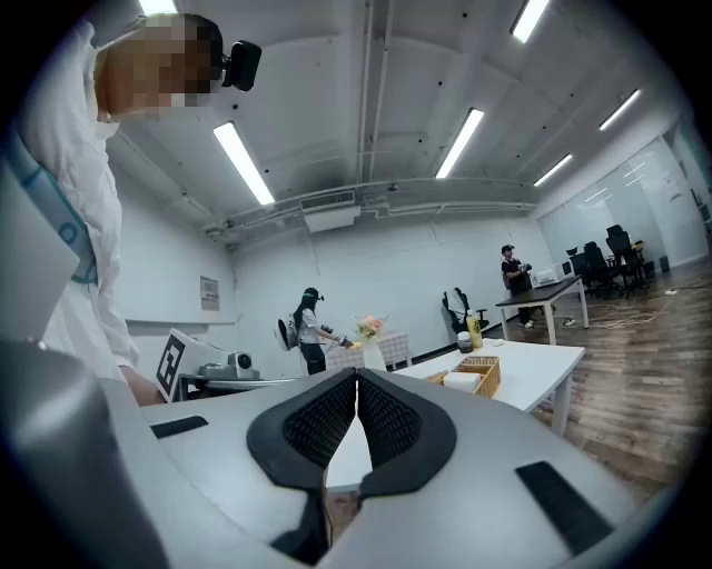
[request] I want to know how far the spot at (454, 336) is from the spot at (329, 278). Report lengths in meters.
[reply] Roughly 2.58 m.
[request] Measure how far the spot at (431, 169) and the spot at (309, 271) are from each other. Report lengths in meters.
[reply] Roughly 3.11 m.
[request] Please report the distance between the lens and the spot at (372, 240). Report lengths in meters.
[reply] Roughly 3.13 m.
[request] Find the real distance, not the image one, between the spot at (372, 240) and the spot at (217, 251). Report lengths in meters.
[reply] Roughly 2.87 m.
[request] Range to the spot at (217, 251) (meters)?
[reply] Roughly 2.49 m.
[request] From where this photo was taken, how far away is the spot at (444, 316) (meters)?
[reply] Roughly 2.92 m.
